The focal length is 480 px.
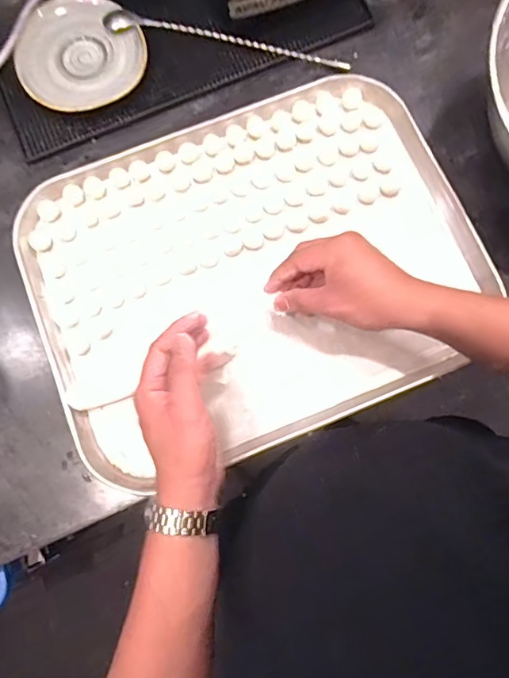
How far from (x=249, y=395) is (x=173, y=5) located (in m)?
0.488

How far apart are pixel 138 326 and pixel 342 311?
230 millimetres

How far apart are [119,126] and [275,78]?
195mm

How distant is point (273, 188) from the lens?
54.8 centimetres

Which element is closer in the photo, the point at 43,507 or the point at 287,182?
the point at 43,507

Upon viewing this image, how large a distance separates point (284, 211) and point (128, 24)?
29.0 centimetres

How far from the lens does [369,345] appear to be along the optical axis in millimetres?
508

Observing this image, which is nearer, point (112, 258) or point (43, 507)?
point (43, 507)

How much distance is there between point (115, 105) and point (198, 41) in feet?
0.403

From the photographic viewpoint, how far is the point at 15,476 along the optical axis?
49.4cm

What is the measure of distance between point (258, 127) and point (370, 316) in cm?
27.5

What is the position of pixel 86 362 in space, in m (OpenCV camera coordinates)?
(-0.178, 0.025, 0.509)

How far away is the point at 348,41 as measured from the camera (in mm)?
577

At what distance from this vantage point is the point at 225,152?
1.794 ft

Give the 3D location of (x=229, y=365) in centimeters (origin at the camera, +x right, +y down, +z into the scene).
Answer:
(-2.7, 2.8, 51.3)

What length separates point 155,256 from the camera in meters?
0.552

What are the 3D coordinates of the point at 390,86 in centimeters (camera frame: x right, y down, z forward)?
(16.0, -29.7, 56.0)

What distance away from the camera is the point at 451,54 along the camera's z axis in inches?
22.55

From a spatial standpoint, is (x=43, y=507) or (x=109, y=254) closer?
(x=43, y=507)

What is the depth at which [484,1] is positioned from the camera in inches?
22.63

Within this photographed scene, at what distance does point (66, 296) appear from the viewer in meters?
0.528
